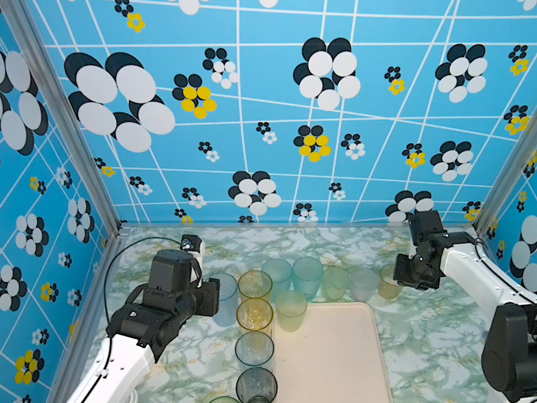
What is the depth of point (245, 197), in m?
1.19
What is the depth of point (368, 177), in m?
1.14
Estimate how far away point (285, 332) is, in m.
0.98
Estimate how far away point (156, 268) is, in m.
0.57
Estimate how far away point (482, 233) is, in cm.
125.7
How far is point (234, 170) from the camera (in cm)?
111.7
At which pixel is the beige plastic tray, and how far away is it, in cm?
(336, 399), 87.4 cm
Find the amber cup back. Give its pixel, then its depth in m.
(261, 285), 0.974 m
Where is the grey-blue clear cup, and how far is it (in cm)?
(258, 348), 85.2 cm
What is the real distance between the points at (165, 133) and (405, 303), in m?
0.80
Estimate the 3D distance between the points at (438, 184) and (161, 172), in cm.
81.4
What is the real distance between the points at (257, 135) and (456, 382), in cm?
79.4
